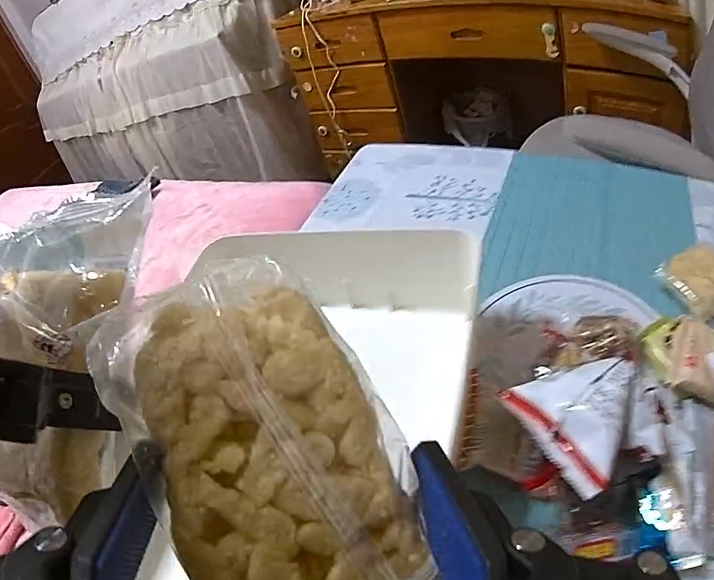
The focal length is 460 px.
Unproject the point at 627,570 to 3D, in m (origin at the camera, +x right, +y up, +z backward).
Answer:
(0.057, -0.053, -0.067)

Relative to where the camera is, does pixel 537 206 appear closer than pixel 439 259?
No

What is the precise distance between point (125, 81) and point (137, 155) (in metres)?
0.352

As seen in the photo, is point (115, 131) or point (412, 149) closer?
point (412, 149)

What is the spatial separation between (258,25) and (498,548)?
1.593m

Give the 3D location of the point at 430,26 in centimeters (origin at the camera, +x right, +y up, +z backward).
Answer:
(21.5, 69.0, -105.9)

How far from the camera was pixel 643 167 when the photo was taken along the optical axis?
0.476 metres

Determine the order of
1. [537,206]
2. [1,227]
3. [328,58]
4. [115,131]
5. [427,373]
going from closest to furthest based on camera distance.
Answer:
[427,373] → [537,206] → [1,227] → [328,58] → [115,131]

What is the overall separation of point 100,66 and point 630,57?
1876mm

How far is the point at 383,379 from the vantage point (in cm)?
36.1

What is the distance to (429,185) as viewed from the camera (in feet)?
1.748

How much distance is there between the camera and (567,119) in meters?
0.531

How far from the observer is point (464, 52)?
3.531 feet

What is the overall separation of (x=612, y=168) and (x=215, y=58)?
124.6cm

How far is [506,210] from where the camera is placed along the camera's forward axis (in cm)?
47.2

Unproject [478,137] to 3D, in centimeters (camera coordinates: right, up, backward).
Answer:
(44.2, 53.8, -153.3)

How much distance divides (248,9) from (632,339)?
4.799ft

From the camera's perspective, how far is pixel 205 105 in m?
1.445

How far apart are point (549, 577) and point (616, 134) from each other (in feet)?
1.900

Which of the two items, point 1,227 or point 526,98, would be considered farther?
point 526,98

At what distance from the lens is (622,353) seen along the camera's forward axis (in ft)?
1.009

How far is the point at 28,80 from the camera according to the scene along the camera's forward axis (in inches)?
97.15

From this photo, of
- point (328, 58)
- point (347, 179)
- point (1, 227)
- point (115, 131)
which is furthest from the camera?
point (115, 131)
